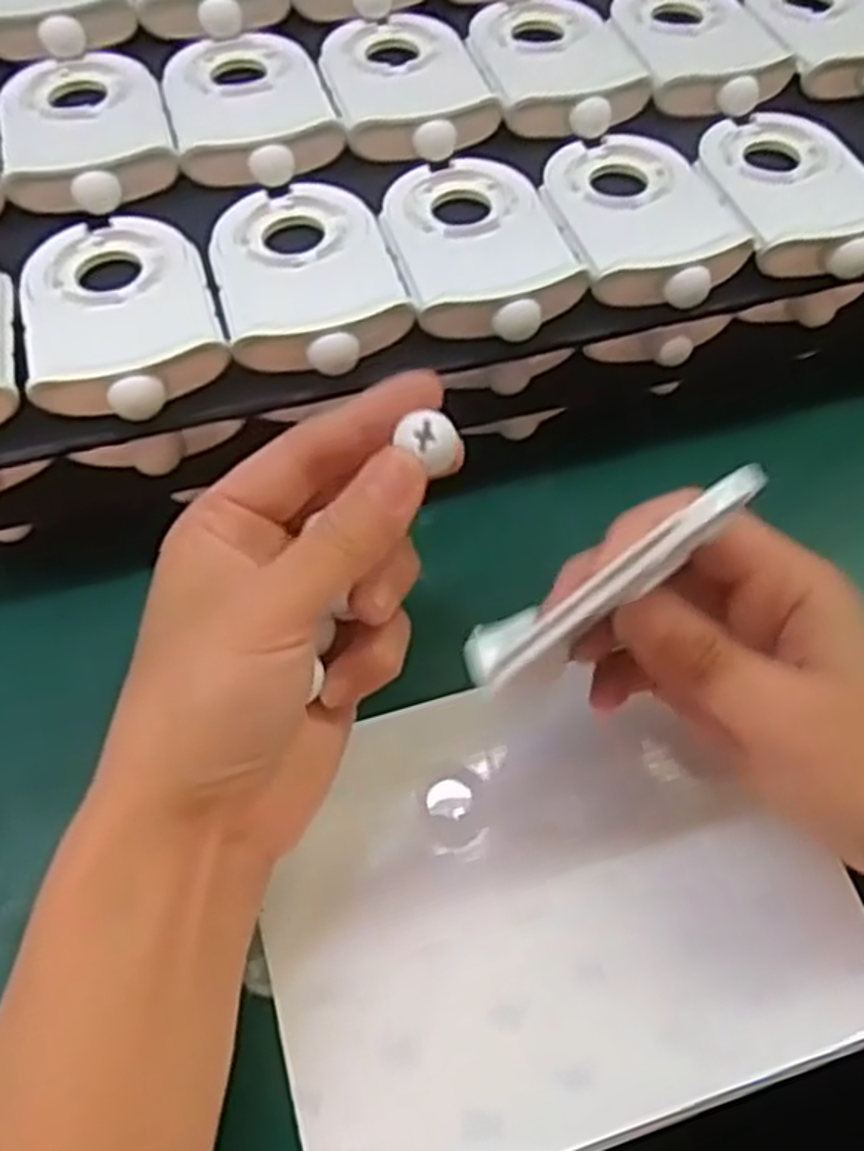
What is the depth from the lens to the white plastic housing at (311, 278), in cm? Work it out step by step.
Opposite edges: (214, 281), (401, 281)
Real size parallel to the image plane ≈ 6.2 cm
Size in pixels = 401 - 214 = 187 px
Focal length ≈ 990 px
Depth = focal length × real size / size in pixels = 990 × 6.2 / 187 = 32.8 cm
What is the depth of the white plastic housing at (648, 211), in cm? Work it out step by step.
Opposite edges: (560, 223), (743, 225)
Real size parallel to the image plane ≈ 6.5 cm
Size in pixels = √((743 - 560)² + (225 - 223)²) = 183 px
Depth = focal length × real size / size in pixels = 990 × 6.5 / 183 = 35.2 cm
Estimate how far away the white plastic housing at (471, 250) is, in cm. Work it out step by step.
Opposite edges: (392, 251), (573, 253)
Real size parallel to the image plane ≈ 6.2 cm
Size in pixels = √((573 - 392)² + (253 - 251)²) = 181 px
Depth = focal length × real size / size in pixels = 990 × 6.2 / 181 = 33.9 cm
